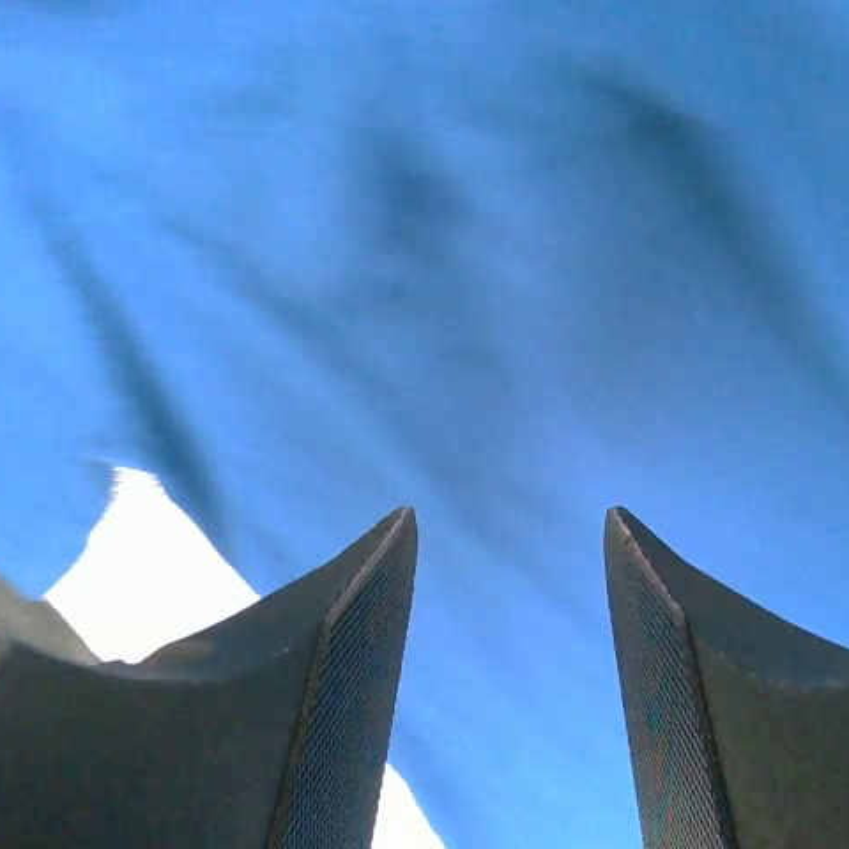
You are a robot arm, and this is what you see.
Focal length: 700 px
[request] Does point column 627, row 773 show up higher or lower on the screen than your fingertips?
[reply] lower
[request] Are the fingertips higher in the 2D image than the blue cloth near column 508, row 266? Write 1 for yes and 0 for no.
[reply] 0
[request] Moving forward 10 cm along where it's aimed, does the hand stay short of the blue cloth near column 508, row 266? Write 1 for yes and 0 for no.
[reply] 0
